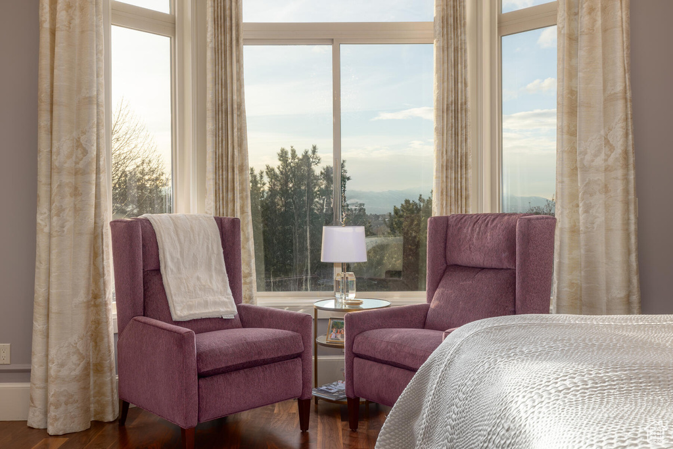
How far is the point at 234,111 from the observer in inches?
142

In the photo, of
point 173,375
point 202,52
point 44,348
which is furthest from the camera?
point 202,52

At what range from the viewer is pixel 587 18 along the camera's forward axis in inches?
124

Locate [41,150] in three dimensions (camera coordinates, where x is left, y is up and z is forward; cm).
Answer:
(156, 39, 287)

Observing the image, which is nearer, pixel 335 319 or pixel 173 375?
pixel 173 375

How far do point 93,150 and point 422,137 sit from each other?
2165mm

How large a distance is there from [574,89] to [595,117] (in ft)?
0.74

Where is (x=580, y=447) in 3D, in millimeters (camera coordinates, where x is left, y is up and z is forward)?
(-287, -263, 638)

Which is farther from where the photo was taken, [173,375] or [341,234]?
[341,234]

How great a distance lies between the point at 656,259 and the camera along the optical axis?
3188 mm

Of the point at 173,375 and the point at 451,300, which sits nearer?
the point at 173,375

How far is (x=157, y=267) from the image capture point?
2.94 metres

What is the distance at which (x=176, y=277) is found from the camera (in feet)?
9.58

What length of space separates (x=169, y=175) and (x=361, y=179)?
4.42 feet

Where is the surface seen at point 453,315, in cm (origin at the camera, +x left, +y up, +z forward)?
(-63, -49, 291)

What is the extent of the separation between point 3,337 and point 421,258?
2649mm

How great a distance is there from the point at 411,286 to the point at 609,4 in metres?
2.15

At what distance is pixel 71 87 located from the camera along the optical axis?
2.91m

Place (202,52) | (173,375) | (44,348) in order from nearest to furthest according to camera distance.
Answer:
1. (173,375)
2. (44,348)
3. (202,52)

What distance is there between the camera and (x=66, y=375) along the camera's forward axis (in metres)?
2.83

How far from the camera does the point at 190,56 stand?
3.67 m

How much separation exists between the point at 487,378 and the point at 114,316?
9.29 feet

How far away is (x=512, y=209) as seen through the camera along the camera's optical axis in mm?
3746
